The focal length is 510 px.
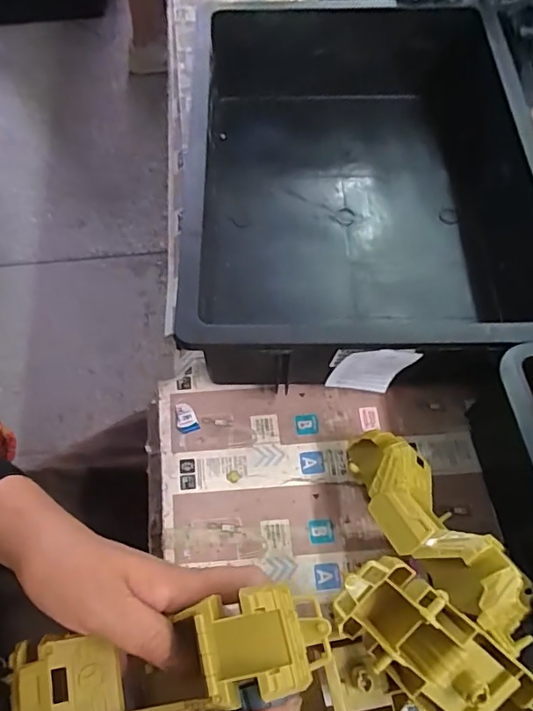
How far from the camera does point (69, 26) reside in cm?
229.6

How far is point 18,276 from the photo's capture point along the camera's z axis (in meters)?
1.509

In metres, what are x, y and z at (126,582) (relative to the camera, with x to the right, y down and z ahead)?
(-0.073, 0.120, 0.244)

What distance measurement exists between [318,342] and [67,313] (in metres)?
1.213

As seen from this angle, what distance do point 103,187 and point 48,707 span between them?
170.7 cm

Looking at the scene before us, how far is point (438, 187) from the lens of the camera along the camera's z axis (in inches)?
24.50

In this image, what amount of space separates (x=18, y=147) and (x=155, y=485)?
176.9 cm

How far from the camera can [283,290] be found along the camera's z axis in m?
0.529

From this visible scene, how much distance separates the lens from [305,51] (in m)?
0.678

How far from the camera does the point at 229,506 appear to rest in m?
0.402

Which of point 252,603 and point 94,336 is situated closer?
point 252,603

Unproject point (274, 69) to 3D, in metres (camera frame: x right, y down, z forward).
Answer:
(0.005, -0.315, 0.691)

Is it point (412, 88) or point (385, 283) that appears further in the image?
point (412, 88)

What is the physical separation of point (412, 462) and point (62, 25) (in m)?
2.497

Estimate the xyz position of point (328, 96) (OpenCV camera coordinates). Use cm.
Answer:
(7.1, -29.4, 71.2)

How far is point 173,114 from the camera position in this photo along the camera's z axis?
0.725 metres

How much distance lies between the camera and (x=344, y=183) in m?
0.623

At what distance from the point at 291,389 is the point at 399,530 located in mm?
169

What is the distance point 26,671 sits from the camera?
0.756ft

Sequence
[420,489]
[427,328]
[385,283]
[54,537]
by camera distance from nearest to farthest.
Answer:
1. [54,537]
2. [420,489]
3. [427,328]
4. [385,283]

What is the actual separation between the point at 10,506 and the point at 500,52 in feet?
2.024

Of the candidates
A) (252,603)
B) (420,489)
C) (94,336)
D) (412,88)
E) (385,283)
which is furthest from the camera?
(94,336)

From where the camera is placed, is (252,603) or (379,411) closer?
(252,603)
